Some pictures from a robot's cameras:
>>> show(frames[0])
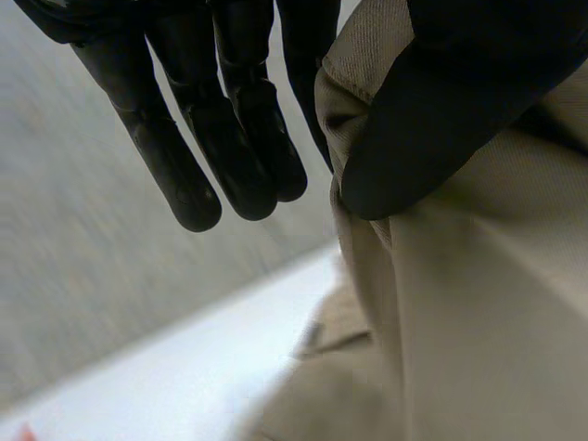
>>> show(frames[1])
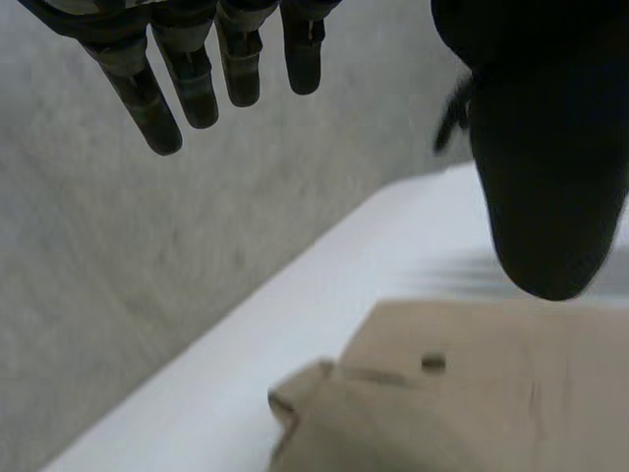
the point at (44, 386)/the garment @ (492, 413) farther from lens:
The point at (44, 386).
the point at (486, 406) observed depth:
269 millimeters.
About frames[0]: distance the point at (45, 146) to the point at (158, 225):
206 millimeters.
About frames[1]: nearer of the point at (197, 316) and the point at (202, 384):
The point at (202, 384).
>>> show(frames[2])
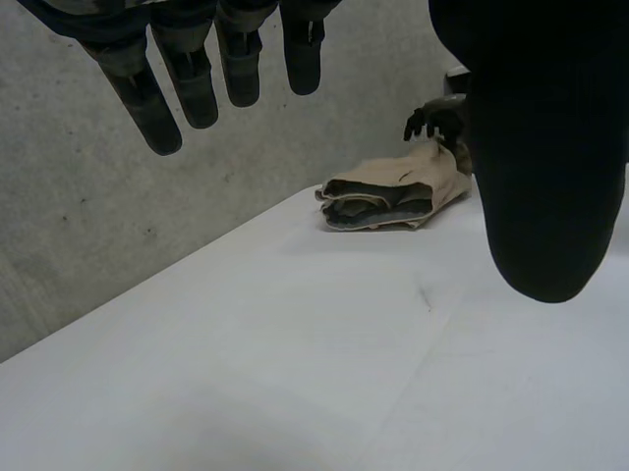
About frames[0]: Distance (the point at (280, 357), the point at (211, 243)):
298 millimeters.
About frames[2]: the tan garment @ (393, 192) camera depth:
583 millimeters.
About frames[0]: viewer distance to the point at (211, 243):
671 millimeters.
